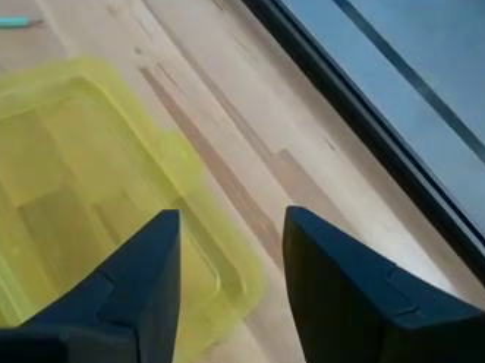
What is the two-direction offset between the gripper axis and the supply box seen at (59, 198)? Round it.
Left by 4 inches / down by 3 inches.
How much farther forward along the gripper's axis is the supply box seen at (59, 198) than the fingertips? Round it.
7 inches.
